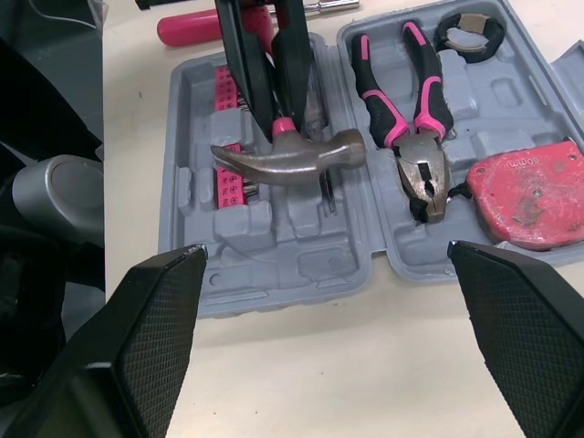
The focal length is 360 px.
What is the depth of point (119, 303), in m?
0.066
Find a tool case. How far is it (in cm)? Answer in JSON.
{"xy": [280, 253], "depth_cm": 21.3}
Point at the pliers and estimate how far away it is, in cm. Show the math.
Location: (422, 164)
Edge pixels: (371, 134), (450, 113)
Size in the image = √((450 - 371)² + (134 - 113)²) = 82 px
Physical size ≈ 4.9 cm
Distance from the camera = focal length × physical size / size in the image = 360 × 4.9 / 82 = 21.5 cm
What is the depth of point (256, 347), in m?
0.200
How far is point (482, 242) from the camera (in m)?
0.200
